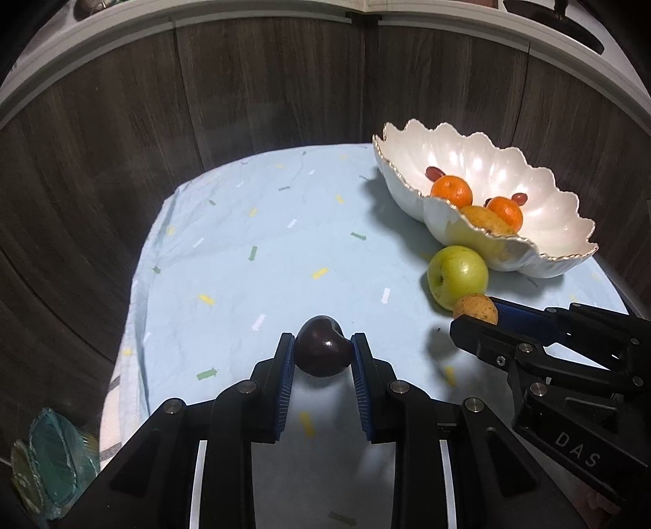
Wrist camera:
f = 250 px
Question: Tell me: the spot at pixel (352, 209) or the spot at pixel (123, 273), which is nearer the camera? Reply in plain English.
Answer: The spot at pixel (352, 209) sits closer.

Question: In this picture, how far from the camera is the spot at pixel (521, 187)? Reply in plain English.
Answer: Somewhere near 26.7 cm.

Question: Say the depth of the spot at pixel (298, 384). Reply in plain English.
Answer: 14.4 cm.

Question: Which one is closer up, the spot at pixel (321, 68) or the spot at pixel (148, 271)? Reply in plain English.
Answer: I'd say the spot at pixel (148, 271).

